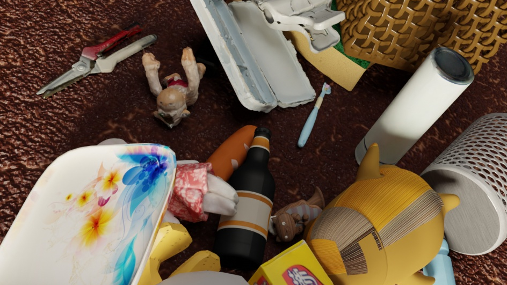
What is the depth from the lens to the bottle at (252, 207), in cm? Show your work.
Opposite edges: (265, 127), (236, 269)
Physical size across the line of sight ≈ 18.0 cm
Apparent size = √((265 - 236)² + (269 - 127)²) = 145 px
Focal length ≈ 490 px
Depth = focal length · physical size / apparent size = 490 · 18.0 / 145 = 60.8 cm
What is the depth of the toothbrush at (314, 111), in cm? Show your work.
Opposite edges: (328, 84), (299, 147)
Physical size across the line of sight ≈ 11.2 cm
Apparent size = √((328 - 299)² + (147 - 84)²) = 69 px
Depth = focal length · physical size / apparent size = 490 · 11.2 / 69 = 79.5 cm
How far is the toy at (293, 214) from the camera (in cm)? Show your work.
Opposite edges: (271, 234), (322, 193)
Physical size across the line of sight ≈ 8.5 cm
Apparent size = √((322 - 271)² + (234 - 193)²) = 65 px
Depth = focal length · physical size / apparent size = 490 · 8.5 / 65 = 64.1 cm
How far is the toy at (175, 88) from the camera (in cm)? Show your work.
Opposite edges: (184, 48), (184, 118)
Physical size across the line of sight ≈ 9.7 cm
Apparent size = 118 - 48 = 70 px
Depth = focal length · physical size / apparent size = 490 · 9.7 / 70 = 67.9 cm
